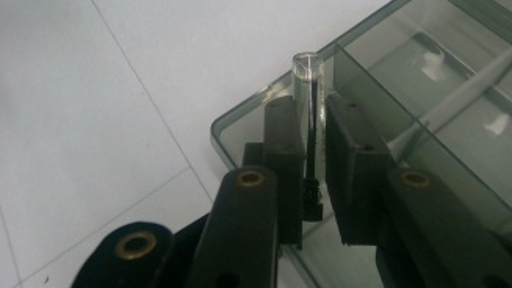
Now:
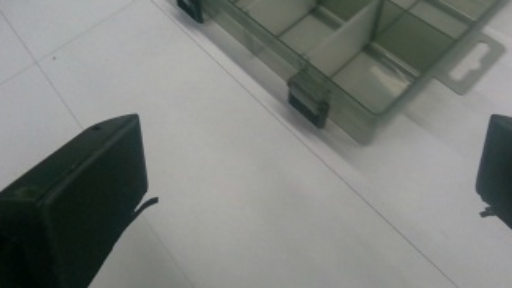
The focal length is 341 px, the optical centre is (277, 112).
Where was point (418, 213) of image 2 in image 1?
out of view
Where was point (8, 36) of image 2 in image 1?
out of view
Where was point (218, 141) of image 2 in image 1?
out of view
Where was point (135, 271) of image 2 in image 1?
out of view
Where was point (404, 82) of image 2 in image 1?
out of view
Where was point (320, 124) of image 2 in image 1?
out of view
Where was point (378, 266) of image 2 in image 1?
out of view
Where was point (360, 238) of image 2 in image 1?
out of view
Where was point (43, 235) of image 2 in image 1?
on the gripper
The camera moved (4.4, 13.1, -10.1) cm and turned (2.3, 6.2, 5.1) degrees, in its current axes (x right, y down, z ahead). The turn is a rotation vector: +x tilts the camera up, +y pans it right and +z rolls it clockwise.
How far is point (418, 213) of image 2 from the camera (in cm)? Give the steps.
Match in image 1: out of view, so can't triangulate
Depth by eye ≈ 17.4 cm
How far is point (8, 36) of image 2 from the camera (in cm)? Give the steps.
Match in image 1: out of view, so can't triangulate
Depth by eye ≈ 25.3 cm
